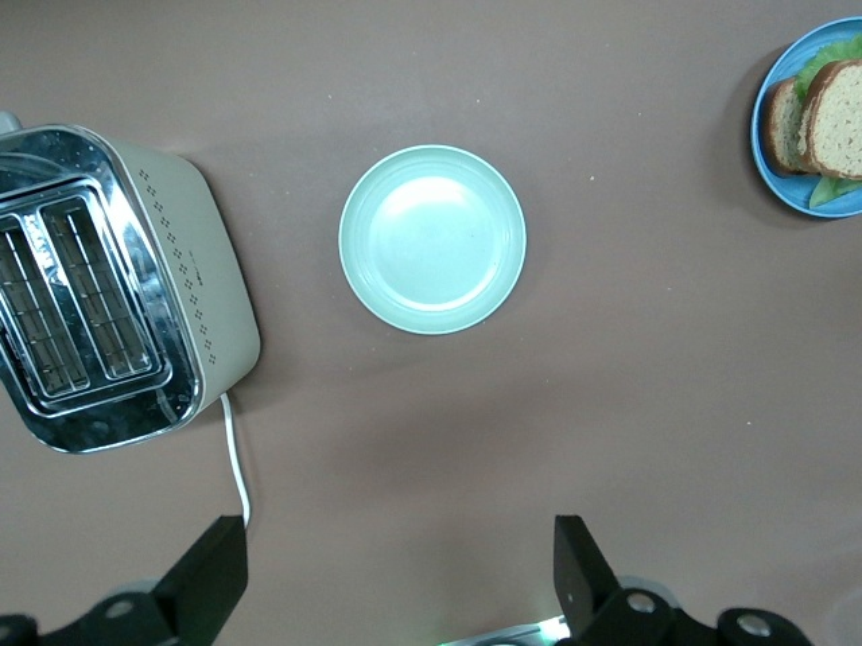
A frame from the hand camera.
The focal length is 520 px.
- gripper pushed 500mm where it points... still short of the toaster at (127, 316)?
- no
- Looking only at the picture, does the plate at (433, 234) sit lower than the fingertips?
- No.
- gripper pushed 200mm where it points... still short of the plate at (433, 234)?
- yes
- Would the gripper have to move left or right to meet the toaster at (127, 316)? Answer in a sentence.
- Relative to the gripper, the toaster at (127, 316) is on the left.
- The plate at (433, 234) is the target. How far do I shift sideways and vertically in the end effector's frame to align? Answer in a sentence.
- The sideways and vertical offset from the gripper's axis to the plate at (433, 234) is 7mm right and 128mm up.
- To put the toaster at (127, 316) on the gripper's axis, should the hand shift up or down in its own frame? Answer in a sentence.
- To aim directly at the toaster at (127, 316), the end effector must shift, in its own frame, up.
